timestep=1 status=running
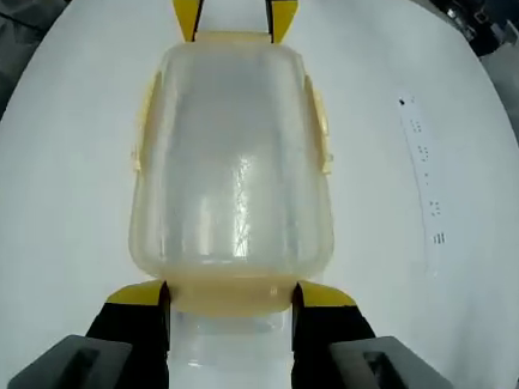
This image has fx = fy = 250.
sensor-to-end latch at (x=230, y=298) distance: 11 centimetres.
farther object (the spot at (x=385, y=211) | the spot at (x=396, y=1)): The spot at (x=396, y=1).
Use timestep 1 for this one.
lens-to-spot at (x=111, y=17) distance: 28 centimetres.
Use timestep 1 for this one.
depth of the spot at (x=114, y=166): 22 centimetres.
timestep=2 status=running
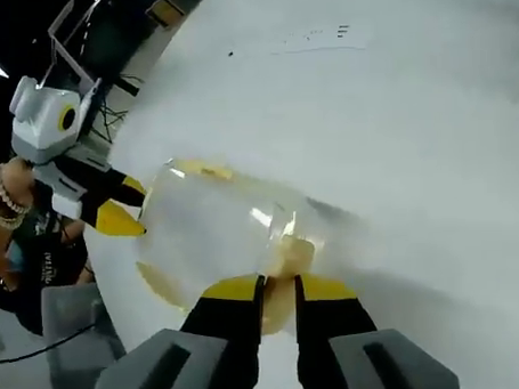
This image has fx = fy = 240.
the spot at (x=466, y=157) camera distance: 13 centimetres.
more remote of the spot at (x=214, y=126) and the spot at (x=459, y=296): The spot at (x=214, y=126).
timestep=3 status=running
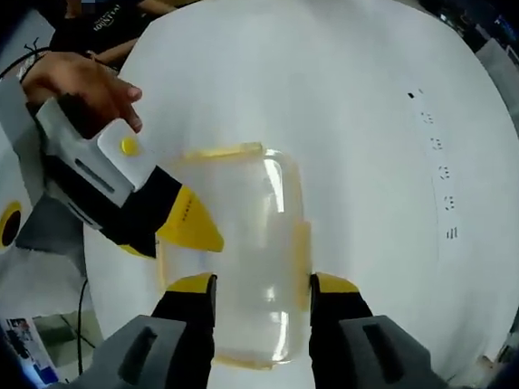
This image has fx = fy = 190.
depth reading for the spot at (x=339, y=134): 20 centimetres.
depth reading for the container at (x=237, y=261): 20 centimetres.
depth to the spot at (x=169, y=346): 4 centimetres.
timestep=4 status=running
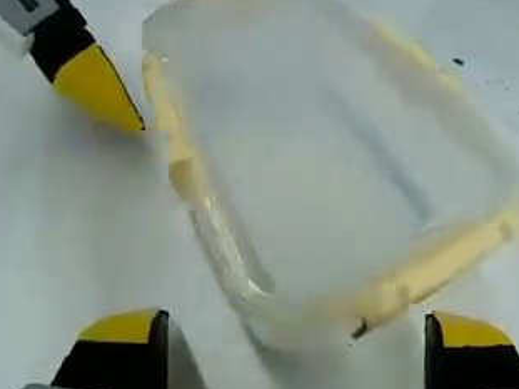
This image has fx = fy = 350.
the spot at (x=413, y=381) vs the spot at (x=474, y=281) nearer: The spot at (x=413, y=381).
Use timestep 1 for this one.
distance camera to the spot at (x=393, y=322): 24 centimetres.
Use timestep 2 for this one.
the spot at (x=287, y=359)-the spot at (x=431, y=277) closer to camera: The spot at (x=431, y=277).
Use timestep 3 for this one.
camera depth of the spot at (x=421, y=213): 17 centimetres.
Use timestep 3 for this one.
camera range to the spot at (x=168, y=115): 25 centimetres.
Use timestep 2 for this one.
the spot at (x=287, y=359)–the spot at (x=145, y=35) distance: 567 centimetres.
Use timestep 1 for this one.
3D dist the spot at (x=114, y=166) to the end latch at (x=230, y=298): 19 centimetres.
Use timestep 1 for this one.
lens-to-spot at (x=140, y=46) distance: 27 centimetres.
